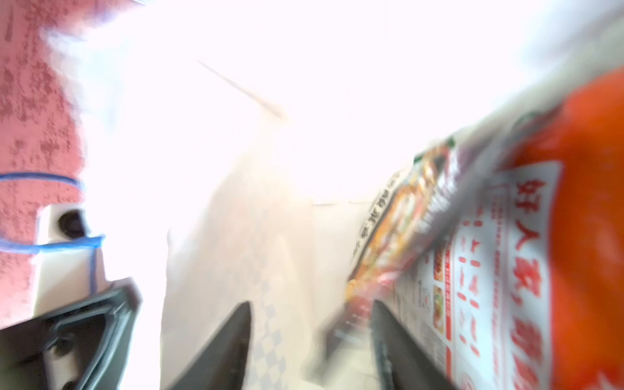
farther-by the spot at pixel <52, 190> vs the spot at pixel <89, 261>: 235 millimeters.
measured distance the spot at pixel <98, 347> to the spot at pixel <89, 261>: 72 millimeters.
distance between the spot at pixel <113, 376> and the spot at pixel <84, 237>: 104 millimeters.
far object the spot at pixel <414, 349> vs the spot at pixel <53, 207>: The spot at pixel <53, 207>.
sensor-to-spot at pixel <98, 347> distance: 130 millimeters.
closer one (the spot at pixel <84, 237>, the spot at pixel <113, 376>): The spot at pixel <113, 376>.
